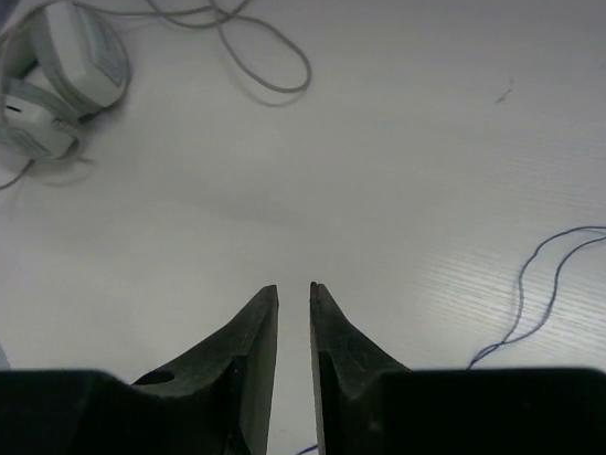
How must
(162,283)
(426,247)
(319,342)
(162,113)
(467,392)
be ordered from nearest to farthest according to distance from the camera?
(467,392) → (319,342) → (426,247) → (162,283) → (162,113)

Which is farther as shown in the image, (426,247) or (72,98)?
(72,98)

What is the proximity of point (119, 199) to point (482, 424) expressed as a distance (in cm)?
45.9

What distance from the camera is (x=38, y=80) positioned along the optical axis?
43.0 centimetres

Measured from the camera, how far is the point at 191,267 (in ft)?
1.290

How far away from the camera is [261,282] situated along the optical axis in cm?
37.1

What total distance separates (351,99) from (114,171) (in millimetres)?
254

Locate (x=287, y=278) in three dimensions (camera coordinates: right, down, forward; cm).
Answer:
(-1.3, 4.3, 36.6)

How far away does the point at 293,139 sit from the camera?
41.4 centimetres

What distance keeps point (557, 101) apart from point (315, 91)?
0.214 metres

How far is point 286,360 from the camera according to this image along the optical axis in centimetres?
34.1

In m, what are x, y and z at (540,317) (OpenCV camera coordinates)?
(0.170, 0.064, 0.306)

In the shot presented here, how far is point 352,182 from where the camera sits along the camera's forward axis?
0.382 m

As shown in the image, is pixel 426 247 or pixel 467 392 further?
pixel 426 247

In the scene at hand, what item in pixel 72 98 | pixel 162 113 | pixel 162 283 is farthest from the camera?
pixel 162 113

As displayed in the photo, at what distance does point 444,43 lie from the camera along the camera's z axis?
1.343 ft

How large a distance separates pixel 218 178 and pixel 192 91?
11.6cm

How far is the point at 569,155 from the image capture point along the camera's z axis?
34.2 centimetres

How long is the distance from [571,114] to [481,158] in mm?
80

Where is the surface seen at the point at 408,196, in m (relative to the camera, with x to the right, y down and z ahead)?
(0.089, -0.026, 0.365)

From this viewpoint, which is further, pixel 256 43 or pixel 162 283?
pixel 256 43

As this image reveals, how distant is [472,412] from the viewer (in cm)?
3.1

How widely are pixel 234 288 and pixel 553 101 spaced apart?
31.2cm
